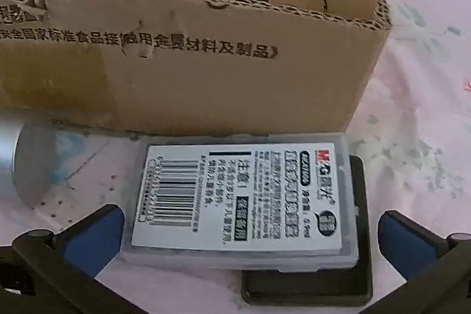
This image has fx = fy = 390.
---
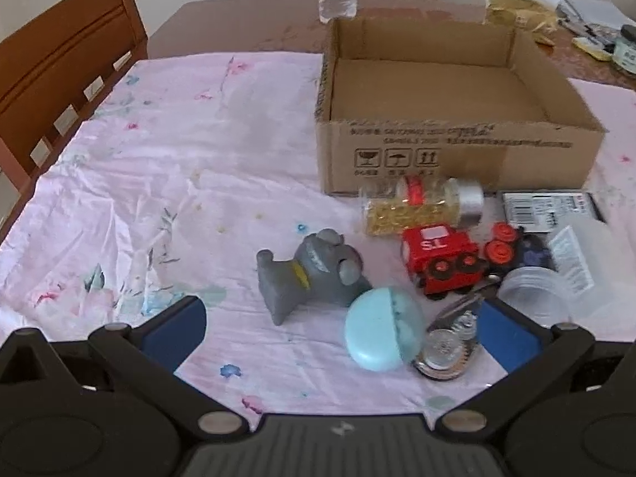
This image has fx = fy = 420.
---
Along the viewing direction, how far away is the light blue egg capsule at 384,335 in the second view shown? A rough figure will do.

24 centimeters.

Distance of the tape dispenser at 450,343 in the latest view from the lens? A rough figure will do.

25 centimeters.

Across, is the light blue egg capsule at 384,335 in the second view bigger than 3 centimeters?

Yes.

